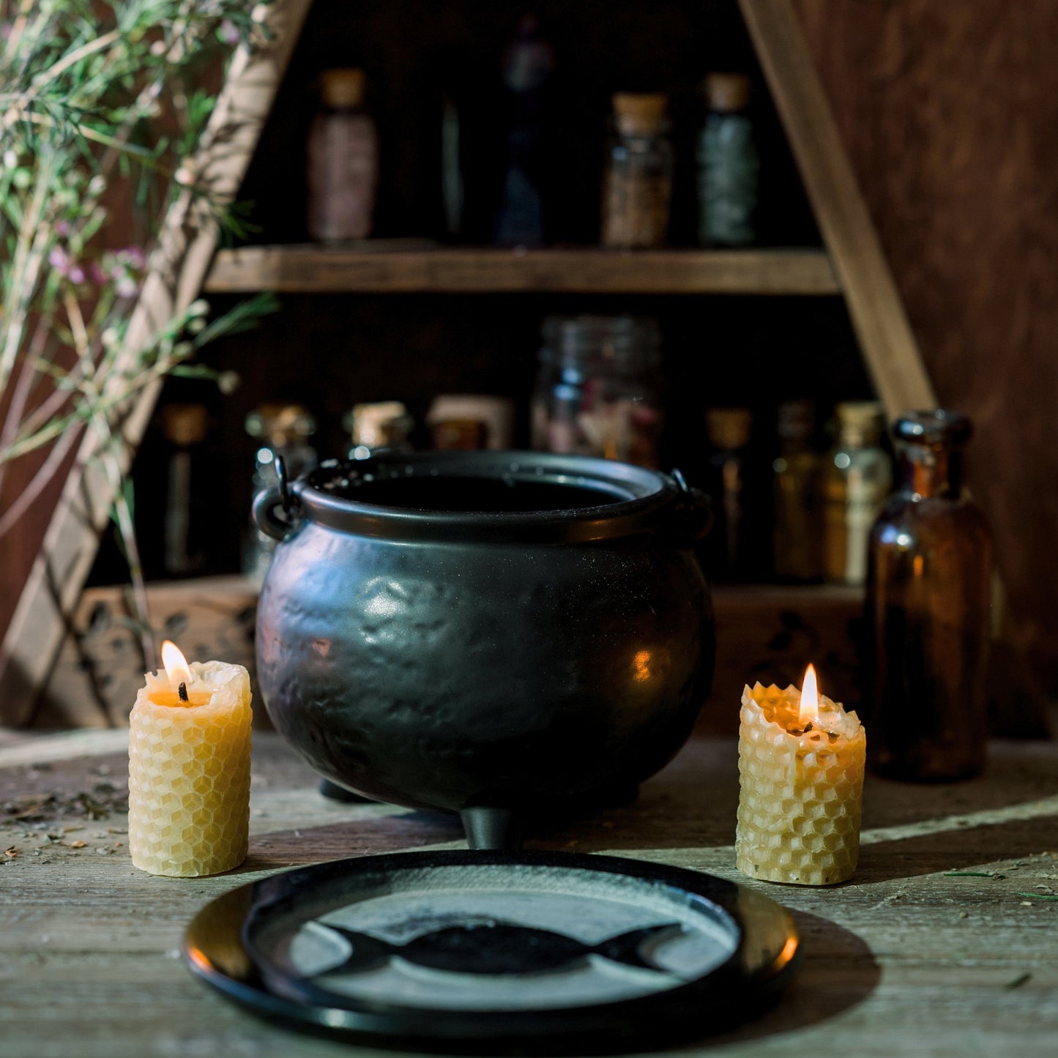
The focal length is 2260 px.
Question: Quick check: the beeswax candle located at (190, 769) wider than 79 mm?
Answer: No

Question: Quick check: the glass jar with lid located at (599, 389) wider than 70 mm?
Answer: No

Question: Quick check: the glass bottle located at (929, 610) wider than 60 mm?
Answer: No

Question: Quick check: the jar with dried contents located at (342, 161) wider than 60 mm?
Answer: No

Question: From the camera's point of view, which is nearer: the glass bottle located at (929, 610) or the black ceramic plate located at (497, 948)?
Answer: black ceramic plate

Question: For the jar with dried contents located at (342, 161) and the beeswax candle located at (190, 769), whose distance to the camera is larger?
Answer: jar with dried contents

